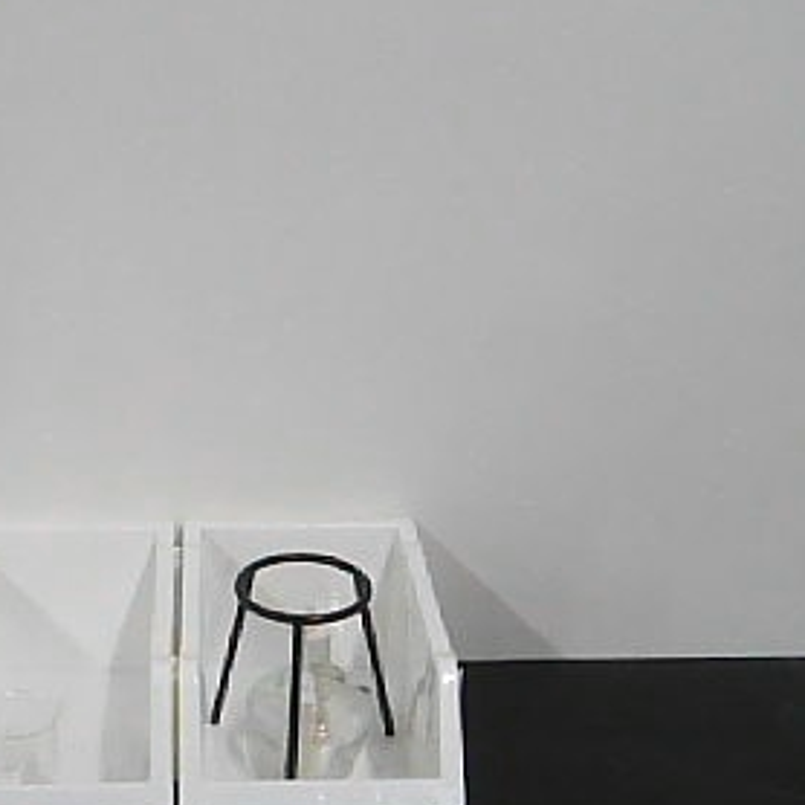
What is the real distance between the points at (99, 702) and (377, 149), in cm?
39.9
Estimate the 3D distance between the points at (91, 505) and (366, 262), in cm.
24.0
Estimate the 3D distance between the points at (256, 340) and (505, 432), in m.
0.174
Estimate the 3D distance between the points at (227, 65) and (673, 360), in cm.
33.7
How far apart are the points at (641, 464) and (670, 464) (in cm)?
2.0
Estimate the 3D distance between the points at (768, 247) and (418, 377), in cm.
23.2
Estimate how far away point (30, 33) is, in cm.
82.1
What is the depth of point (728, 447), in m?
0.940
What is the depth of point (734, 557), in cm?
97.8
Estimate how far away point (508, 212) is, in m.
0.872
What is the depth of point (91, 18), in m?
0.818
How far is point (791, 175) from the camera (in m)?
0.875
